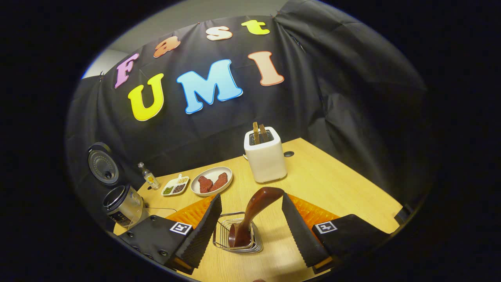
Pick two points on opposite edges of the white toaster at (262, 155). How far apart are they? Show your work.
Real size: about 11.3 cm
Edges: (247, 159), (282, 150)
Size in pixels = sqrt((282 - 247)^2 + (159 - 150)^2) = 36 px
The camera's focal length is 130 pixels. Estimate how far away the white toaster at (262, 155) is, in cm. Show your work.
Depth = focal length * real size / size in pixels = 130 * 11.3 / 36 = 40.8 cm
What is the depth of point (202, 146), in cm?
75.4
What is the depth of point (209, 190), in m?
0.444
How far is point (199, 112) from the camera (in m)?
0.692
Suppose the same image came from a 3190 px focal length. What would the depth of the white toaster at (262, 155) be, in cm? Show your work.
Depth = focal length * real size / size in pixels = 3190 * 11.3 / 36 = 1001.3 cm
